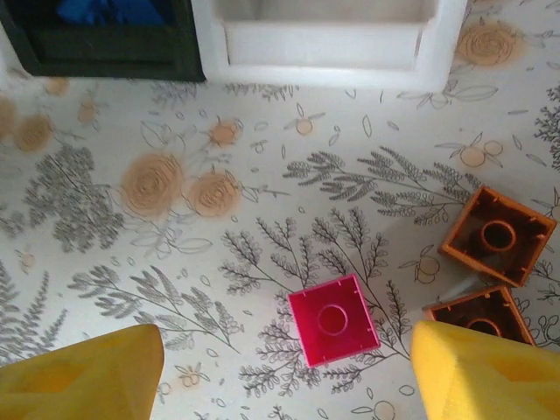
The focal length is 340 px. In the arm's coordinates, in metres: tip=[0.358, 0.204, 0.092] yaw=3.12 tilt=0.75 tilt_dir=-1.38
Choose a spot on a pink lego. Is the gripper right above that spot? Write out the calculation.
Pink lego: pixel (332, 319)
Spot straight below the gripper: (313, 329)
Offset right in the image ≈ 0.009 m
Offset up in the image ≈ 0.004 m
Image right, in the arm's axes = (cos(yaw), sin(yaw)) = (cos(3.12), sin(3.12)) = (-1.000, 0.022)
Image up, in the arm's axes = (-sin(yaw), cos(yaw)) = (-0.022, -1.000)
Move = offset right × image right + offset up × image up = 0.009 × (-1.000, 0.022) + 0.004 × (-0.022, -1.000) = (-0.009, -0.004) m
Target = tip + move = (0.358, 0.204) + (-0.009, -0.004) = (0.349, 0.200) m
Distance to move = √((-0.009)² + (-0.004)²) = 0.010 m
Lined up (within 0.02 m)? 0.010 < 0.02, so yes
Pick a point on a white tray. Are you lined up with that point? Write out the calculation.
White tray: pixel (328, 48)
Spot straight below the gripper: (313, 329)
Offset right in the image ≈ 0.016 m
Offset up in the image ≈ 0.125 m
Image right, in the arm's axes = (cos(yaw), sin(yaw)) = (cos(3.12), sin(3.12)) = (-1.000, 0.022)
Image up, in the arm's axes = (-sin(yaw), cos(yaw)) = (-0.022, -1.000)
Move = offset right × image right + offset up × image up = 0.016 × (-1.000, 0.022) + 0.125 × (-0.022, -1.000) = (-0.019, -0.125) m
Target = tip + move = (0.358, 0.204) + (-0.019, -0.125) = (0.339, 0.079) m
Distance to move = √((-0.019)² + (-0.125)²) = 0.126 m
Lined up (within 0.02 m)? 0.126 ≥ 0.02, so no
